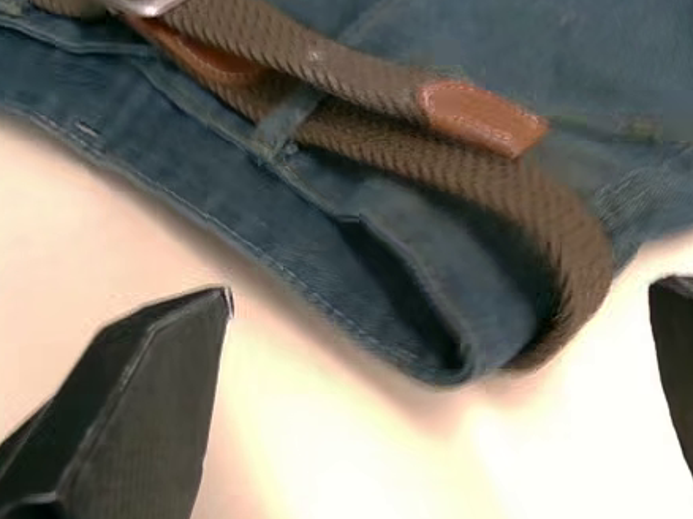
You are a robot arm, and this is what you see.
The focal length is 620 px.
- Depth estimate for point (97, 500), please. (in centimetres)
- 6.4 centimetres.
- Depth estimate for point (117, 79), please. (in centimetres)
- 21.1 centimetres.
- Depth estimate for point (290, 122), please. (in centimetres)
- 18.3 centimetres.
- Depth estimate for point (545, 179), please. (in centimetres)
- 15.5 centimetres.
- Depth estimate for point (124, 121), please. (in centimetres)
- 20.4 centimetres.
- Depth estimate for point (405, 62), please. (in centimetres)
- 21.0 centimetres.
